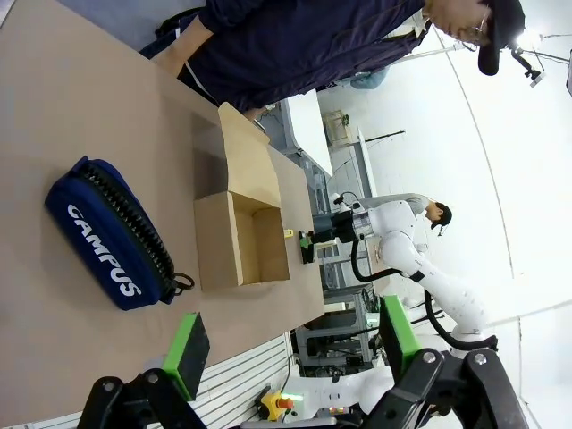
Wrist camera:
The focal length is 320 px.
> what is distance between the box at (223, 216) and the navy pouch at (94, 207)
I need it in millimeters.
roughly 295 mm
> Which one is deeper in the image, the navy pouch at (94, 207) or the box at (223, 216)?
The box sits farther back.
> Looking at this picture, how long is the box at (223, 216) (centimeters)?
41.1 cm end to end.
